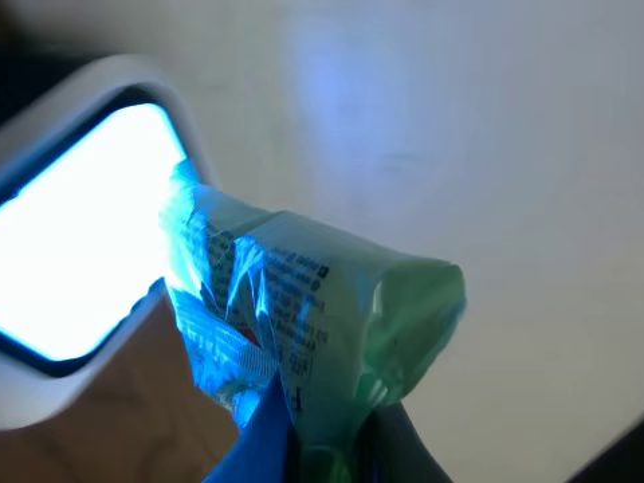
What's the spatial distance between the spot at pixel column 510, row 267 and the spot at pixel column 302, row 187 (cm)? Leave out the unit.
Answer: 12.5
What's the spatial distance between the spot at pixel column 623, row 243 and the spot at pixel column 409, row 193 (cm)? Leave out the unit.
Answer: 11.4
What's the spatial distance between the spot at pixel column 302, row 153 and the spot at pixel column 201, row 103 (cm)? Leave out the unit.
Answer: 5.1
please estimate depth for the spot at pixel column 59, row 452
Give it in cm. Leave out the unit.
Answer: 24.5
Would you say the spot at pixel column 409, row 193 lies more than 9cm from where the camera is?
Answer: Yep.
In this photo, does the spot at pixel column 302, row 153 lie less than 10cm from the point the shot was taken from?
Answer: Nope.
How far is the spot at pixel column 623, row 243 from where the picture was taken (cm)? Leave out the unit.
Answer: 22.0
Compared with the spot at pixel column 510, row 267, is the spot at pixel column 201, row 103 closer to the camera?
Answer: Yep.
